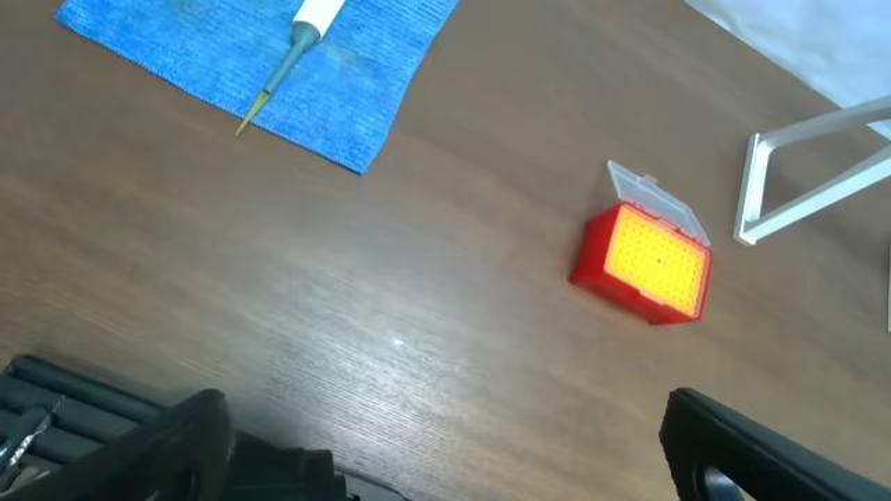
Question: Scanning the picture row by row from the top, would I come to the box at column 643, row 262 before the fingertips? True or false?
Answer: true

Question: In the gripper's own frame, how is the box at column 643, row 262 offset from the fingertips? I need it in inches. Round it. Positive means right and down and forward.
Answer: (7, 5, 13)

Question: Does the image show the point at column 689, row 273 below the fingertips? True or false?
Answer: false

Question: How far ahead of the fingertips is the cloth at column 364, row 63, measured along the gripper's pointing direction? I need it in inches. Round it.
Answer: 17

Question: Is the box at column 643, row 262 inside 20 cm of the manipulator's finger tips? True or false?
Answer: false

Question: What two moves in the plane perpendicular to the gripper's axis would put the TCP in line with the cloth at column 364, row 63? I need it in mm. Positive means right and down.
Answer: (-104, -40)

